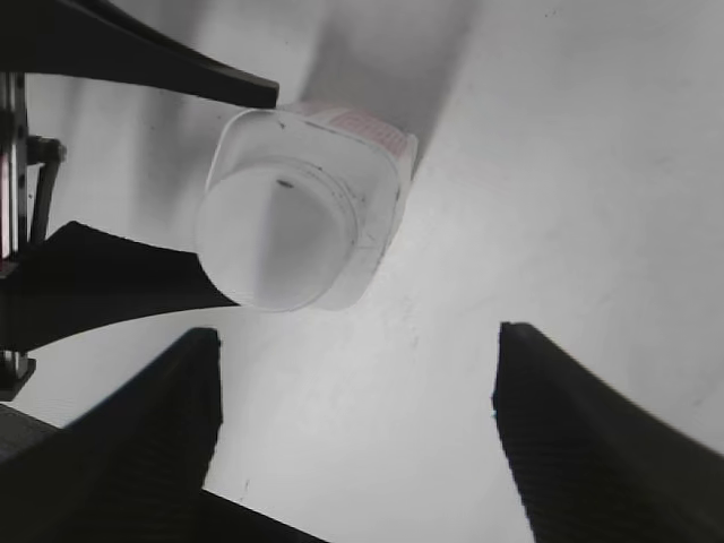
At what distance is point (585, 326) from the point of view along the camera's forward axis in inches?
10.12

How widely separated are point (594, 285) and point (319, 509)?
19.8 centimetres

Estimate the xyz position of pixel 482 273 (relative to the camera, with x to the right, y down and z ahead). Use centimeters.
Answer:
(5.5, 1.0, 25.9)

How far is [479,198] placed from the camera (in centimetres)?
24.8

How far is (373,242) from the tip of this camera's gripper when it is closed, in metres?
0.05

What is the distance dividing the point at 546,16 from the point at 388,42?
63 mm

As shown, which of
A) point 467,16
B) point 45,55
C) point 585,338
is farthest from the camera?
point 585,338

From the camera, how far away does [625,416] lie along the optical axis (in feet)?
0.27

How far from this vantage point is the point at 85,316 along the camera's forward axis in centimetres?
16.0

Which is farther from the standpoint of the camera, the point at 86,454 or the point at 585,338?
the point at 585,338

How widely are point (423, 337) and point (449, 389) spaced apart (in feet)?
0.10

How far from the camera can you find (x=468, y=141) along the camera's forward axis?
241 mm

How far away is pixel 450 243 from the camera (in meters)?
0.26

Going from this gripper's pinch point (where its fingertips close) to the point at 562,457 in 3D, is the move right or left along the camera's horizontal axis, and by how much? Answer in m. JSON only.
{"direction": "right", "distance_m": 0.032}

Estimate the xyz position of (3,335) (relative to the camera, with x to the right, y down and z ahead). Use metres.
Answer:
(-0.099, 0.023, 0.153)

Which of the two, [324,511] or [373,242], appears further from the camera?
[324,511]

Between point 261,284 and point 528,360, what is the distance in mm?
69

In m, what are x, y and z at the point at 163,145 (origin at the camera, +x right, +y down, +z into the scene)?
(-0.097, -0.051, 0.269)

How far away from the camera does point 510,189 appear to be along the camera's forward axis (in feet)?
0.80

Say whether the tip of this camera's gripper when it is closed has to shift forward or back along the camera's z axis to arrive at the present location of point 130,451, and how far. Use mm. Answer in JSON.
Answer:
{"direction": "back", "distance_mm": 43}

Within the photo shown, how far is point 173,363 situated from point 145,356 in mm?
233

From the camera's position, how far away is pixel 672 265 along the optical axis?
0.791ft

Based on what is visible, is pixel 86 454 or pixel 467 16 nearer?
pixel 86 454

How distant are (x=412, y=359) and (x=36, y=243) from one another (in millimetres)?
173

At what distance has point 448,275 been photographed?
0.26 metres

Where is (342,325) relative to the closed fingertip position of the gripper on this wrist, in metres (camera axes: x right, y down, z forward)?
(-0.010, 0.012, 0.160)

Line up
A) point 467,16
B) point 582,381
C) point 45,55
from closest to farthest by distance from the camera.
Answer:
point 582,381
point 45,55
point 467,16
